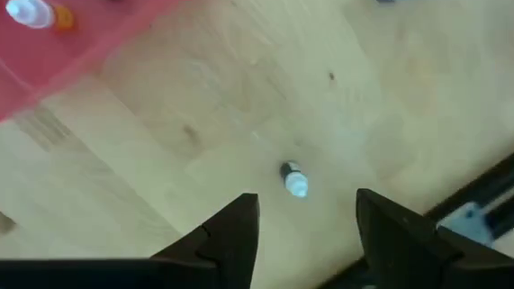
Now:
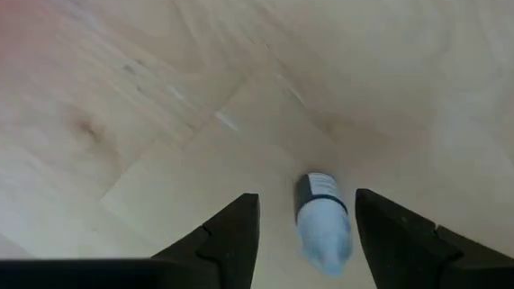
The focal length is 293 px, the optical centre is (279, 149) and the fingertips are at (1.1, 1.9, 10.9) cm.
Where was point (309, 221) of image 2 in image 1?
[290, 181]
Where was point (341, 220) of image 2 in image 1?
[304, 180]
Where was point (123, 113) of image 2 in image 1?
[209, 126]
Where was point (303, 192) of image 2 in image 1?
[287, 169]
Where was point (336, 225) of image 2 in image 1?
[302, 183]
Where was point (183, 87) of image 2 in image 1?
[240, 118]
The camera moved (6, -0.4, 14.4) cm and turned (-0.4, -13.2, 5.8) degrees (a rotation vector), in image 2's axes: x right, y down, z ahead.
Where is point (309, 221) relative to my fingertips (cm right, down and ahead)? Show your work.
Match in image 1: (290, 181)
Lens distortion: small
Without the rotation = (290, 181) rotated by (0.4, 13.2, -5.8) degrees = (363, 175)
Disparity in x = 363 - 309 = 54 px
Pixels from centre = 363 - 279 = 84 px
Depth = (focal length · move right - pixels from centre · move ahead) / disparity = (293 · 6 - 84 · 14.4) / 54 = (1758 - 1209.6) / 54 = 548.4 / 54 = 10.2 cm
Right of the camera = (x - centre x) · depth / focal length = (309 - 279) · 10.2 / 293 = 1.0 cm
Down from the camera = (y - centre y) · depth / focal length = (221 - 149) · 10.2 / 293 = 2.5 cm
From the fingertips = (right, down, depth) - fingertips = (1.0, 2.5, 10.2) - (1.1, 1.9, 10.9) = (-0.1, 0.6, -0.7) cm
Between the fingers? yes
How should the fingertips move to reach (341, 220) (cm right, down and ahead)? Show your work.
Match in image 1: (304, 180)
Lens distortion: small
Without the rotation = (304, 180) rotated by (0.4, 13.2, -5.8) degrees = (378, 173)
Disparity in y = 173 - 220 = -47 px
Pixels from centre = 173 - 149 = 24 px
Depth = (focal length · move down - pixels from centre · move ahead) / disparity = (293 · (-0.4) - 24 · 14.4) / (-47) = (-117.2 - 345.6) / (-47) = -462.8 / (-47) = 9.8 cm
Right of the camera = (x - centre x) · depth / focal length = (341 - 279) · 9.8 / 293 = 2.1 cm
Down from the camera = (y - centre y) · depth / focal length = (220 - 149) · 9.8 / 293 = 2.4 cm
From the fingertips = (right, down, depth) - fingertips = (2.1, 2.4, 9.8) - (1.1, 1.9, 10.9) = (1.0, 0.5, -1.1) cm
Between the fingers? yes
